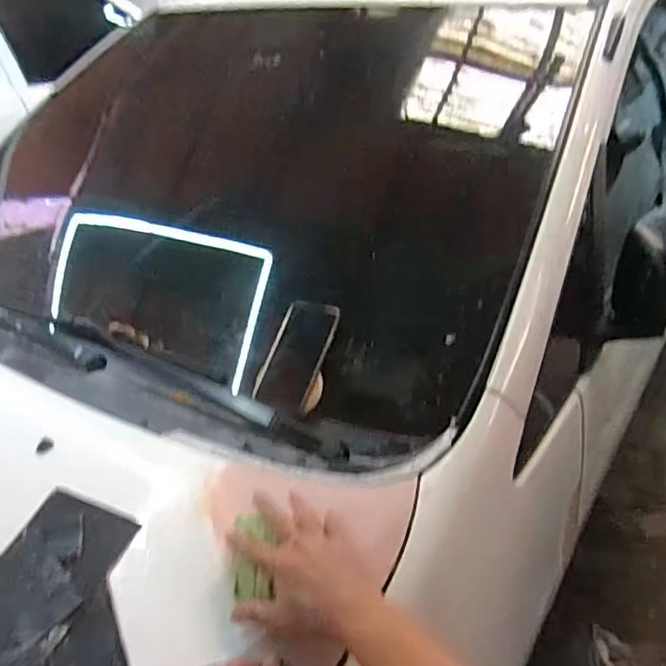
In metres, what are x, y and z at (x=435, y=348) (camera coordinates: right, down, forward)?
(0.142, 0.026, 0.800)

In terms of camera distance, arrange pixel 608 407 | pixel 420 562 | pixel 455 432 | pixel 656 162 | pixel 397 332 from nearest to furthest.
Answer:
1. pixel 420 562
2. pixel 455 432
3. pixel 397 332
4. pixel 608 407
5. pixel 656 162

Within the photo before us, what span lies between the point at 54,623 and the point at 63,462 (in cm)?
23.0

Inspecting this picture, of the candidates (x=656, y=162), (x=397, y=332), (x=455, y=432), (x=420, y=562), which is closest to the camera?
(x=420, y=562)

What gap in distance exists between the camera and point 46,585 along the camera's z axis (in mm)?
577

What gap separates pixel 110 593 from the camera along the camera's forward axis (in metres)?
0.572

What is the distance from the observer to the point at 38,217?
8.323 ft

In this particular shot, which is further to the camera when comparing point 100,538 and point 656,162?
point 656,162

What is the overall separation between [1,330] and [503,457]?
895 millimetres

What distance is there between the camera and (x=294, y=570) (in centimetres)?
50.1

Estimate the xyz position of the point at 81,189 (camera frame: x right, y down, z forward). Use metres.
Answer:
(-1.149, -0.640, 2.599)

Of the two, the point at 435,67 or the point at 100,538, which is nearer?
the point at 100,538

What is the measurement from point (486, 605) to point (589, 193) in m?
0.639

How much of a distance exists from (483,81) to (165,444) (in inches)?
98.05

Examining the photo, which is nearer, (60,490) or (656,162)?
(60,490)

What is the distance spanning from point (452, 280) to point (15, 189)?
92.55 inches

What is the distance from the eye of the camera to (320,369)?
796mm

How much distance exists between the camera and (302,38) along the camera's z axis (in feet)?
8.264

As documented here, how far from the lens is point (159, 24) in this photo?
2.411m

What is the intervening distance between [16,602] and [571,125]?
1019 millimetres

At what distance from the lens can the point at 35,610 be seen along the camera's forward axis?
555mm

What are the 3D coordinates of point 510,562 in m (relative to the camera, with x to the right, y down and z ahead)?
(0.234, 0.306, 0.721)

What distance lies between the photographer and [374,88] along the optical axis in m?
2.507
